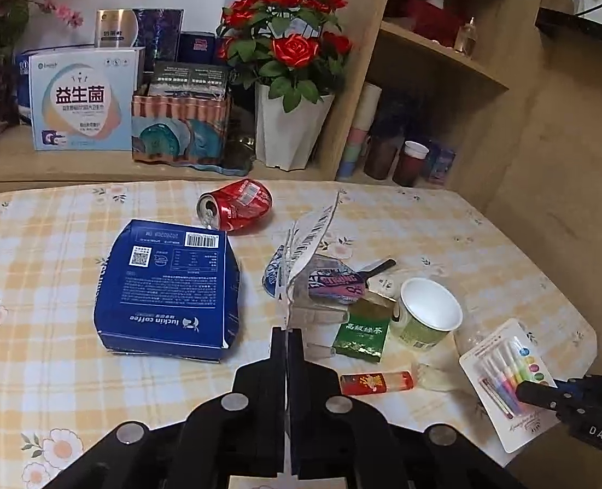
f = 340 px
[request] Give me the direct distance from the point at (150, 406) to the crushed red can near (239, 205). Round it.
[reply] ~30 centimeters
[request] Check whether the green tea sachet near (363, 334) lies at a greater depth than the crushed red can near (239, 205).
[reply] nope
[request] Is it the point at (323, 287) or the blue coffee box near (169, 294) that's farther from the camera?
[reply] the point at (323, 287)
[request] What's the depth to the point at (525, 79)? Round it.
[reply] ~67 centimeters
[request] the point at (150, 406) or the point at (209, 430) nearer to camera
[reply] the point at (209, 430)
